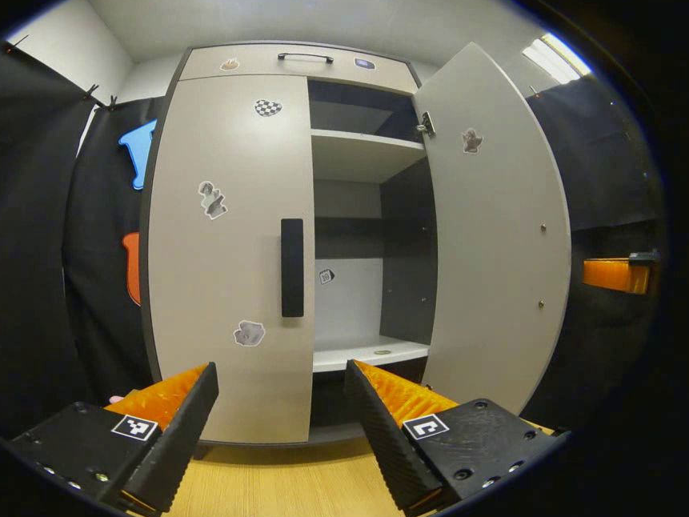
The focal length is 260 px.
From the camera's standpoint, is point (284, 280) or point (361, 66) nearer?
point (284, 280)

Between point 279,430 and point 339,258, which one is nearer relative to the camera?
point 279,430

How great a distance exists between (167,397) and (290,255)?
249mm

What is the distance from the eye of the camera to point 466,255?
0.370 metres

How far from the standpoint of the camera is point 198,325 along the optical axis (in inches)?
12.04

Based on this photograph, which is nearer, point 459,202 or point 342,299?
point 459,202

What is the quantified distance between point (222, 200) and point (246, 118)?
0.536 feet

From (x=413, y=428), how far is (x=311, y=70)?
0.568m

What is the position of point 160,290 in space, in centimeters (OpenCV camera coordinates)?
(-25.4, 5.4, 28.8)

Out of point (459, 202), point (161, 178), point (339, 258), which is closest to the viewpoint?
point (161, 178)

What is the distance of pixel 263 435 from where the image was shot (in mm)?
337

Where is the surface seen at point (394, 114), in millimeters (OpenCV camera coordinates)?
(139, -383, 516)

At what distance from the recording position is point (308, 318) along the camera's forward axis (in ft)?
1.163

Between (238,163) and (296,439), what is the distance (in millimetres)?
545

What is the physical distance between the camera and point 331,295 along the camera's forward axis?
0.681m

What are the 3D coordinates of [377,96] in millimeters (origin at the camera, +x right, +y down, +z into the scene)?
(93, -386, 443)

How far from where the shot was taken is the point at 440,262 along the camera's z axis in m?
0.439

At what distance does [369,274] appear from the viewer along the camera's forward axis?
0.708m

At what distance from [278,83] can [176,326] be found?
0.493 meters

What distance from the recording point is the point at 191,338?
0.992ft

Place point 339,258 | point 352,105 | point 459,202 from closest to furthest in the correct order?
point 459,202 < point 352,105 < point 339,258

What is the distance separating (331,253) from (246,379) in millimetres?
429

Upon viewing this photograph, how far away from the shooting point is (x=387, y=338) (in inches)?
25.17
